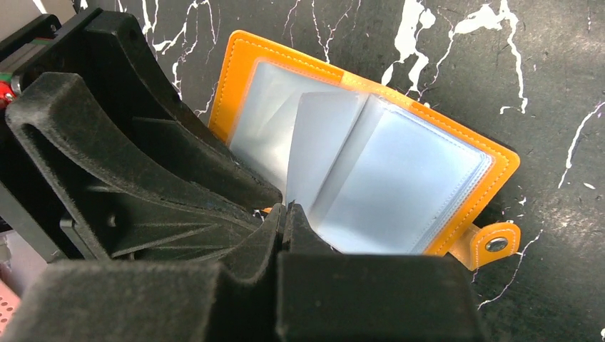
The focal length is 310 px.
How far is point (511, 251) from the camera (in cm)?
14.5
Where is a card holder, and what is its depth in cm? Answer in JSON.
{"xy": [272, 75], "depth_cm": 15.4}
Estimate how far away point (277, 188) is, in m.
0.18
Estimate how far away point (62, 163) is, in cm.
9.8
